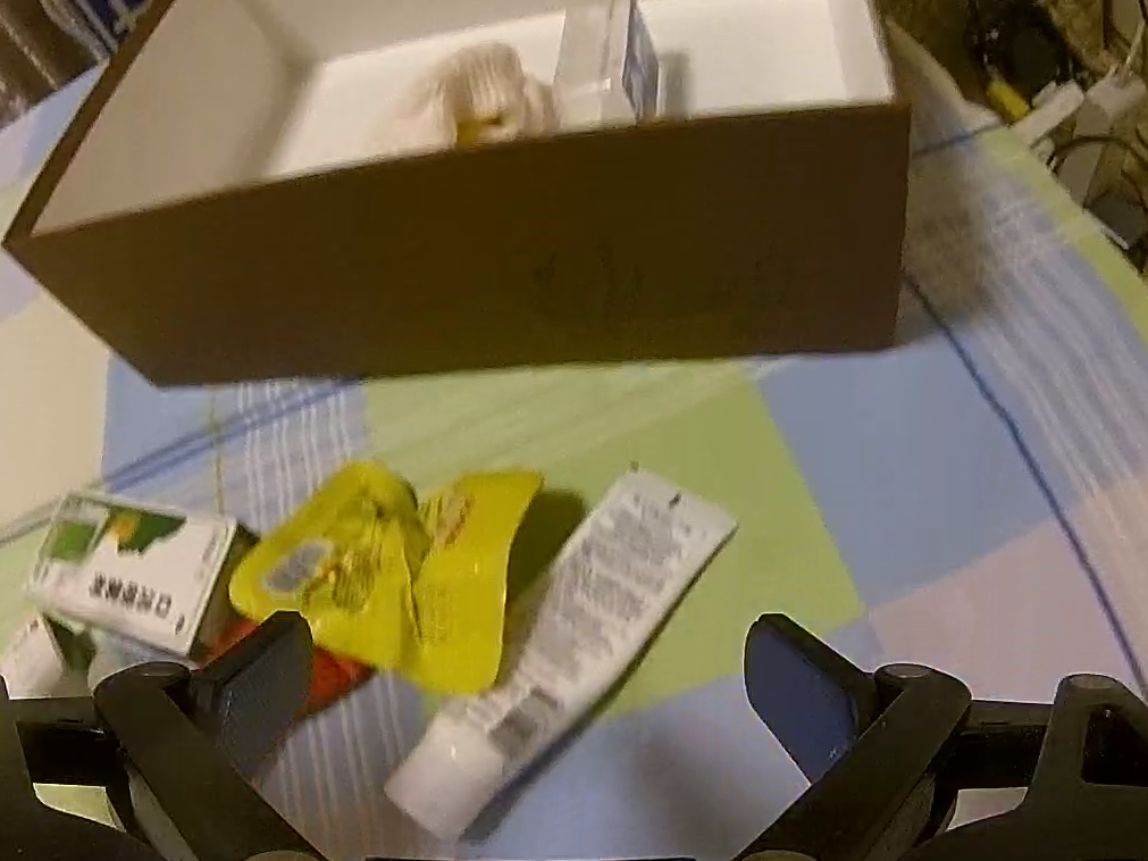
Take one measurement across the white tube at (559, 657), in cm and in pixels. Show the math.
Physical size ≈ 3.8 cm
Opposite edges: (511, 619), (604, 693)
Apparent size = √((604 − 511)² + (693 − 619)²) = 119 px
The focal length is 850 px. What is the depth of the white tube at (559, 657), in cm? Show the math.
Depth = focal length × physical size ÷ apparent size = 850 × 3.8 ÷ 119 = 27.1 cm
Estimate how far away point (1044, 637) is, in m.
0.22
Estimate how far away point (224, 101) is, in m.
0.45
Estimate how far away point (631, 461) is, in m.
0.30
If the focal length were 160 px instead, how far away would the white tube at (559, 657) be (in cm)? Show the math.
Depth = focal length × physical size ÷ apparent size = 160 × 3.8 ÷ 119 = 5.1 cm
